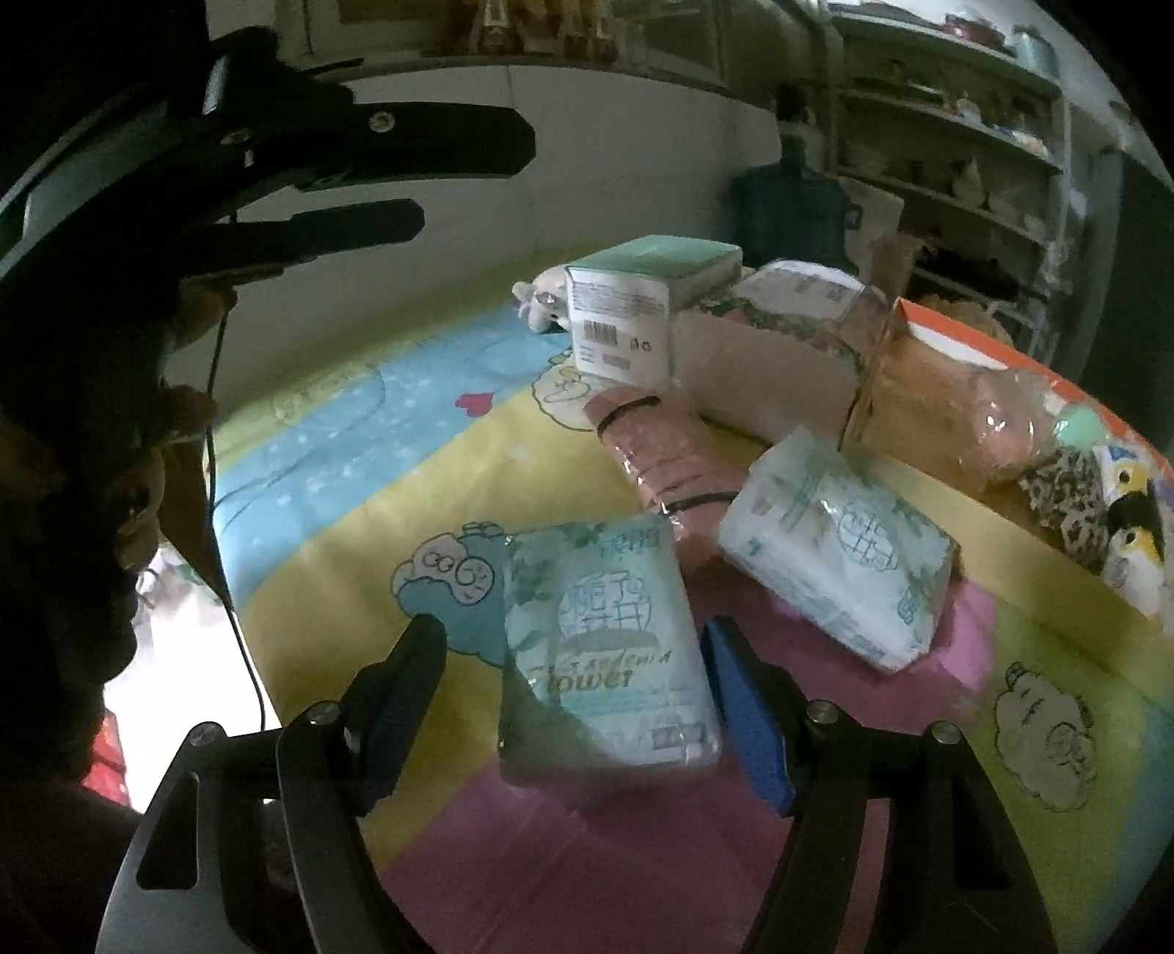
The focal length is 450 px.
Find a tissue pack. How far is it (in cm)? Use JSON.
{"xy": [605, 690], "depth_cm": 9.7}
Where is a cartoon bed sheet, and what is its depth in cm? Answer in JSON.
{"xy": [376, 511], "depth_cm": 19.0}
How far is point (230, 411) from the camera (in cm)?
30.5
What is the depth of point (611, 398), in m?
0.19
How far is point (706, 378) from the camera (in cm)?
19.4
